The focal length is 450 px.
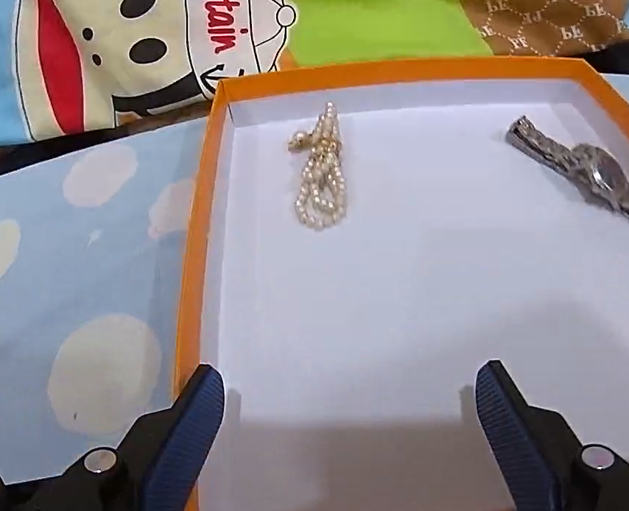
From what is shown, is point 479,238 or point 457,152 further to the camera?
point 457,152

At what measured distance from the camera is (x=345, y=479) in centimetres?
12.4

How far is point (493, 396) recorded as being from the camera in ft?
0.33

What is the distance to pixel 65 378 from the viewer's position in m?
0.15

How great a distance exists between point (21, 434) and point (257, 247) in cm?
12.6

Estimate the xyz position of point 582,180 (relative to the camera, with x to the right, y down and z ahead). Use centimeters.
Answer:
(12.7, -3.6, 18.7)

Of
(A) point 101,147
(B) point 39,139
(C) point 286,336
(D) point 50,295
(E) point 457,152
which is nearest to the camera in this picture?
(C) point 286,336

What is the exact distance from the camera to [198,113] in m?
0.30

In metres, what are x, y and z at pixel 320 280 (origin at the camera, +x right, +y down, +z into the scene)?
(0.002, 0.009, 0.171)

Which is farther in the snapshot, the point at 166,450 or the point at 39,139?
the point at 39,139

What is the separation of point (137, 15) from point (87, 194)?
139 millimetres

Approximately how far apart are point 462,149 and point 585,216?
0.226ft

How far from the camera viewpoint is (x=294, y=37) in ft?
1.01

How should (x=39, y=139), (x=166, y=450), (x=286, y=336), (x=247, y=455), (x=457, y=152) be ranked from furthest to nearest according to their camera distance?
(x=39, y=139) > (x=457, y=152) > (x=286, y=336) > (x=247, y=455) > (x=166, y=450)

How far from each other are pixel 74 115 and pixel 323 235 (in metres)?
0.23

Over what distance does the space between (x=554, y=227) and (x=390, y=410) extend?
107 millimetres

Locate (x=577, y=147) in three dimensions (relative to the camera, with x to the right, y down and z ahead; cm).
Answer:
(12.8, -5.3, 19.1)

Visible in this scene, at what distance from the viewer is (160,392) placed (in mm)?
149

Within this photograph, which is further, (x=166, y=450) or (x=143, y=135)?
(x=143, y=135)

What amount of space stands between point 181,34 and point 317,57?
0.326 ft

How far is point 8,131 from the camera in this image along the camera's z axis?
0.919 ft

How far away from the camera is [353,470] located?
0.13m

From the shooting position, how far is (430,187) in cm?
19.7
